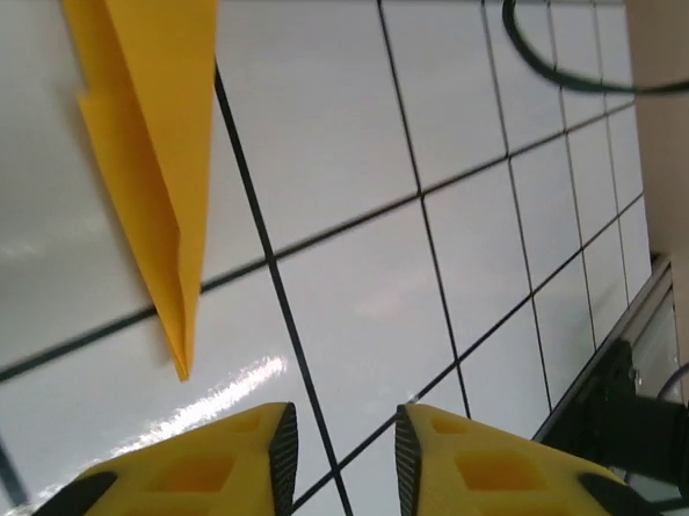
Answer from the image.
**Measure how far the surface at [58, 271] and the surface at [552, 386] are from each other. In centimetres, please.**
34.7

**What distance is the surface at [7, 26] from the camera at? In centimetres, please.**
12.3

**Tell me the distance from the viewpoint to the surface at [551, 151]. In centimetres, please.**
35.4

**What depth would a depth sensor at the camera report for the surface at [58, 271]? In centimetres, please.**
13.2

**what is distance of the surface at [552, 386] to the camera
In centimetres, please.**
35.7

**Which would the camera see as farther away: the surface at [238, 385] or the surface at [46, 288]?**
surface at [238, 385]

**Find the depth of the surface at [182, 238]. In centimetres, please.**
15.2

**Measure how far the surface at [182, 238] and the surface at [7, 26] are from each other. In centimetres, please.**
7.4

